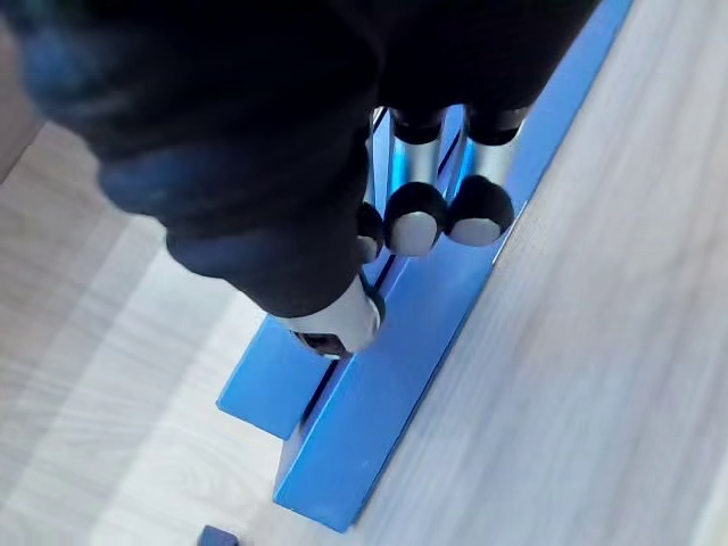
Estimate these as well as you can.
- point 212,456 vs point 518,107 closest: point 518,107
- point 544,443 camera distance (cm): 12.0
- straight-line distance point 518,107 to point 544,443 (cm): 11.0
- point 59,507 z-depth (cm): 32.8
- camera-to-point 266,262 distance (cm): 7.4
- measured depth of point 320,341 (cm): 11.3
